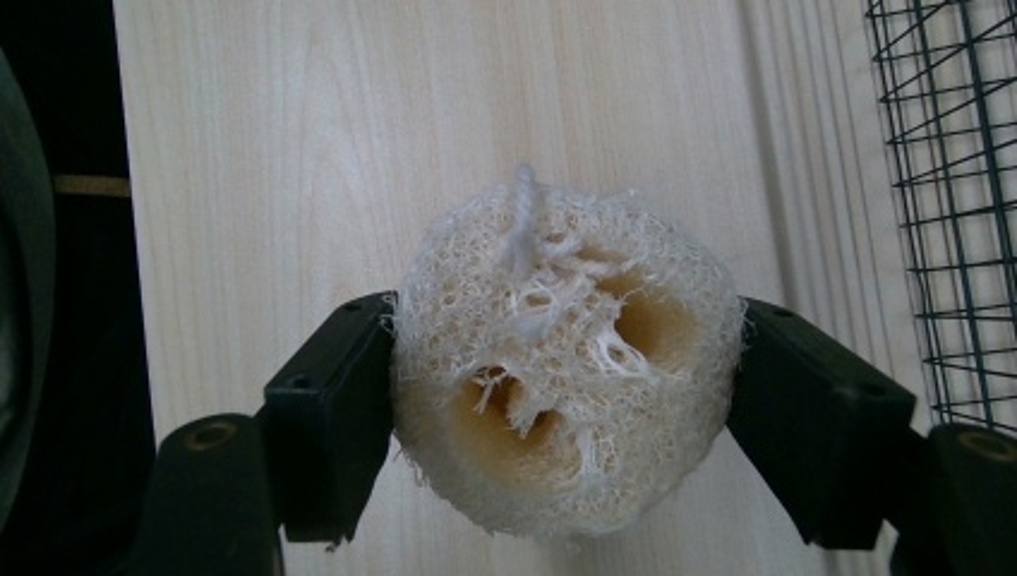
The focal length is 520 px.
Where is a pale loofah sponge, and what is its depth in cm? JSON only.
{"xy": [569, 310], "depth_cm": 7.3}
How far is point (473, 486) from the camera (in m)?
0.076
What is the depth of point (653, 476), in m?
0.076
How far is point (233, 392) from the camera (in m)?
0.170
